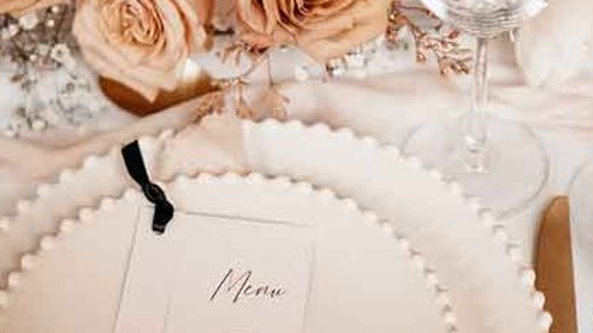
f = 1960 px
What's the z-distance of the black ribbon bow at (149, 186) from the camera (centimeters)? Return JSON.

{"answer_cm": 94.5}

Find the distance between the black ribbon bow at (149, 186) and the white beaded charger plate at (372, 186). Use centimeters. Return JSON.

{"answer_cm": 10.8}

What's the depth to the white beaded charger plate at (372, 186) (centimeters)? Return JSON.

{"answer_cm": 94.7}

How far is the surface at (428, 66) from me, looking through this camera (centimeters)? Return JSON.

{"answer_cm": 105.5}

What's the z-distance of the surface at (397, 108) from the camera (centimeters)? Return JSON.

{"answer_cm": 103.4}

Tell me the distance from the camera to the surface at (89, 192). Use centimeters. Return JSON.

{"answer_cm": 95.5}

